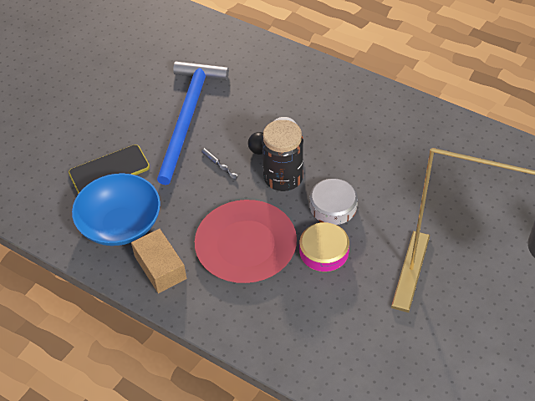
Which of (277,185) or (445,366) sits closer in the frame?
(445,366)

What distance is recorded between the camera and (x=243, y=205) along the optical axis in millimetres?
1596

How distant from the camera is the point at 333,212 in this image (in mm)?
1552

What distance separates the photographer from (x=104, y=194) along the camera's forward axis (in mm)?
1615

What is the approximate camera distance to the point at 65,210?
1.618 meters

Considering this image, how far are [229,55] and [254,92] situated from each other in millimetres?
123

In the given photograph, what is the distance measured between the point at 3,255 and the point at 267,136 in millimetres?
1269

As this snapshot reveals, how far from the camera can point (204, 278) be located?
1.517 meters

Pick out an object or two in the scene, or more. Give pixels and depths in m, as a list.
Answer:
- phone [109,165]: 1.670 m
- bowl [116,209]: 1.610 m

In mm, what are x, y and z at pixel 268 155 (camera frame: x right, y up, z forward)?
(2, 79, 1559)

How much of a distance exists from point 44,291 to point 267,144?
3.782ft

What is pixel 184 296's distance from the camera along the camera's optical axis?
1496 millimetres

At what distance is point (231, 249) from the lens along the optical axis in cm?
154.8

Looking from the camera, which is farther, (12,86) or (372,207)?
(12,86)

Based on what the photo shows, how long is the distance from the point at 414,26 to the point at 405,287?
5.893ft

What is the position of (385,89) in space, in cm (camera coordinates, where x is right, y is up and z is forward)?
(23.8, 22.3, 178.4)

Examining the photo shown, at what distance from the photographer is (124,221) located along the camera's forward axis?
5.224ft

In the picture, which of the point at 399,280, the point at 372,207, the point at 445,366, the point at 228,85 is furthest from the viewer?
the point at 228,85
